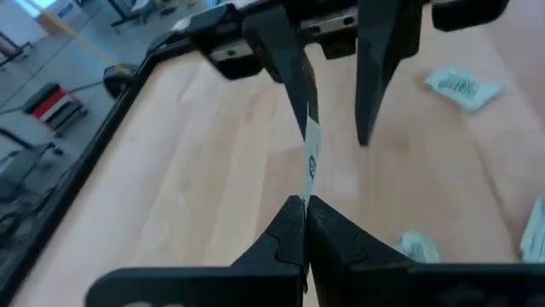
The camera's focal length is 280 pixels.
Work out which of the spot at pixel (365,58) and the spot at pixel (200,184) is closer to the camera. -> the spot at pixel (365,58)
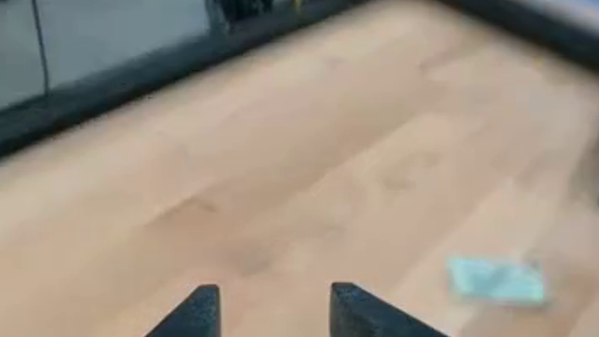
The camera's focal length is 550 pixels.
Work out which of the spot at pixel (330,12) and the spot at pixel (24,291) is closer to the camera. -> the spot at pixel (24,291)
